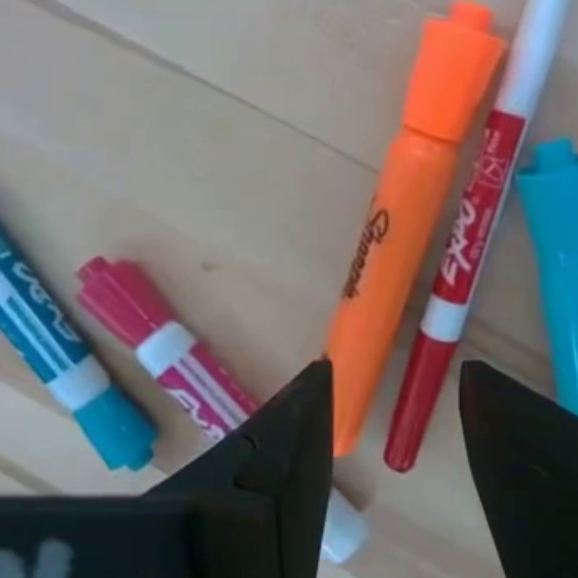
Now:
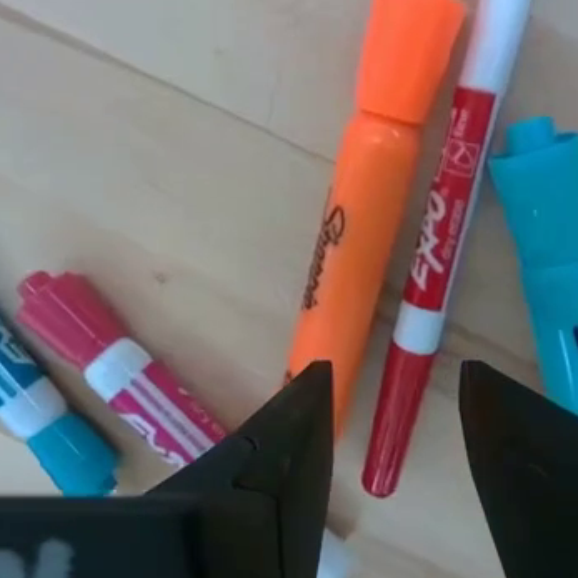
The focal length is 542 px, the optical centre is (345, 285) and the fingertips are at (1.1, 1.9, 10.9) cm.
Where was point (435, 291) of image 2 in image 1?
[461, 287]
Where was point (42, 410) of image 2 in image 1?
[89, 384]
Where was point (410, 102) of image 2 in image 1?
[451, 123]
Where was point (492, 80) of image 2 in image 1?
[522, 106]
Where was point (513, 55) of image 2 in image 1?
[542, 86]
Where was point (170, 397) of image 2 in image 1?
[213, 375]
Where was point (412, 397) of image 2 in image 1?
[434, 381]
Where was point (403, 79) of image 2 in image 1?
[446, 103]
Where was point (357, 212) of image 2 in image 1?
[399, 215]
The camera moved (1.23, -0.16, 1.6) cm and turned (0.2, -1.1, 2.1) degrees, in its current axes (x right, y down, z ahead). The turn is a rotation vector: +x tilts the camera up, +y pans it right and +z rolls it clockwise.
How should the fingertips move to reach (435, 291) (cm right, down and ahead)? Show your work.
In image 1: (461, 287)
Lens distortion: small
With the camera's turn undone = (461, 287) rotated by (-0.2, 1.1, -2.1) degrees = (472, 284)
Shift in x = 472 - 435 = 37 px
Pixels from centre = 472 - 345 = 127 px
Depth = (focal length * move right - pixels from centre * move ahead) / shift = (542 * 1.23 - 127 * 1.6) / 37 = (666.66 - 203.2) / 37 = 463.46 / 37 = 12.5 cm
Right of the camera = (x - centre x) * depth / focal length = (435 - 345) * 12.5 / 542 = 2.1 cm
Down from the camera = (y - centre y) * depth / focal length = (291 - 285) * 12.5 / 542 = 0.1 cm
From the fingertips = (right, down, depth) - fingertips = (2.1, 0.1, 12.5) - (1.1, 1.9, 10.9) = (1.0, -1.8, 1.6) cm
Between the fingers? no
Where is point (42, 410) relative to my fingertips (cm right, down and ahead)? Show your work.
In image 1: (89, 384)
Lens distortion: small
With the camera's turn undone = (89, 384) rotated by (-0.2, 1.1, -2.1) degrees = (105, 394)
Shift in x = 105 - 42 = 63 px
Pixels from centre = 105 - 345 = -240 px
Depth = (focal length * move right - pixels from centre * move ahead) / shift = (542 * 1.23 - (-240) * 1.6) / 63 = (666.66 - (-384)) / 63 = 1050.66 / 63 = 16.7 cm
Right of the camera = (x - centre x) * depth / focal length = (42 - 345) * 16.7 / 542 = -9.3 cm
Down from the camera = (y - centre y) * depth / focal length = (410 - 285) * 16.7 / 542 = 3.9 cm
From the fingertips = (right, down, depth) - fingertips = (-9.3, 3.9, 16.7) - (1.1, 1.9, 10.9) = (-10.4, 2.0, 5.8) cm
Between the fingers? no
